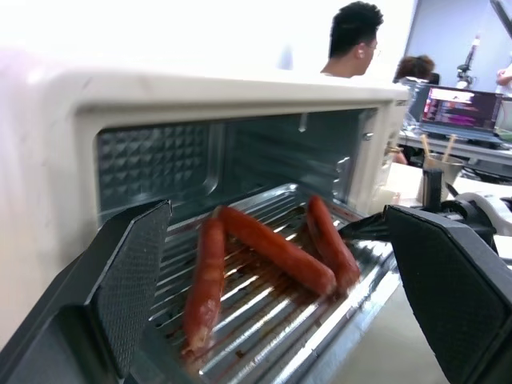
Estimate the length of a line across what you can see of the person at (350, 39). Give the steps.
Actual size ≈ 17.7 cm
Edges: (330, 35), (376, 45)
Apparent size = √((376 − 330)² + (45 − 35)²) = 47 px
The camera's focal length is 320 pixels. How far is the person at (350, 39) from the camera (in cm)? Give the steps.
Depth = focal length × actual size / apparent size = 320 × 17.7 / 47 = 120.5 cm
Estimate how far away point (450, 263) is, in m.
0.070
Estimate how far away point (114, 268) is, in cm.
6.4
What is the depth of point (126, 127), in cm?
10.2
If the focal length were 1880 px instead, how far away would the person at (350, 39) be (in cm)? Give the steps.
Depth = focal length × actual size / apparent size = 1880 × 17.7 / 47 = 708.0 cm
